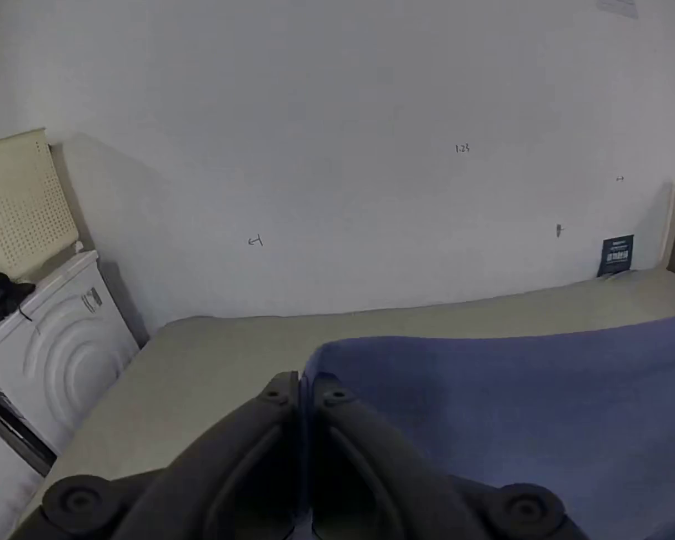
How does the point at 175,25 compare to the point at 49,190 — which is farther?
the point at 49,190

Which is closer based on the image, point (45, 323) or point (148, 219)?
point (45, 323)

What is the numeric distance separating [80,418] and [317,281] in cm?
92.2

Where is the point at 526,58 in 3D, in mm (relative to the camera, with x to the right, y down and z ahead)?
(541, -563, 638)

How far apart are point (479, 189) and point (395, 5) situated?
1.813ft

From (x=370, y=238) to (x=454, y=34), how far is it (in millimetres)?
627

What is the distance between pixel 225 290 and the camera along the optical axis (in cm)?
105.1

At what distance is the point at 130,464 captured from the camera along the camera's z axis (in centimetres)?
54.0

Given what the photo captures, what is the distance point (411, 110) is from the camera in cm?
74.3

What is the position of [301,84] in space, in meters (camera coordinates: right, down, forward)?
(-0.087, -0.485, 0.728)

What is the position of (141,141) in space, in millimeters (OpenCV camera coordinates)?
(-617, -404, 814)

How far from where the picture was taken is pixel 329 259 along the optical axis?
963mm

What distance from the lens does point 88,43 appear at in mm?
637

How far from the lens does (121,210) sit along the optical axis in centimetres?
93.3

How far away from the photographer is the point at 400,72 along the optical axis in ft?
2.289

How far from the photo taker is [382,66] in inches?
27.27

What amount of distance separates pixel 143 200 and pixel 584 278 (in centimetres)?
158.0

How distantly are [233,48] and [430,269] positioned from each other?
0.867m

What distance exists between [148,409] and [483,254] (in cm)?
106.9

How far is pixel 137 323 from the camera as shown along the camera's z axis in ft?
3.875
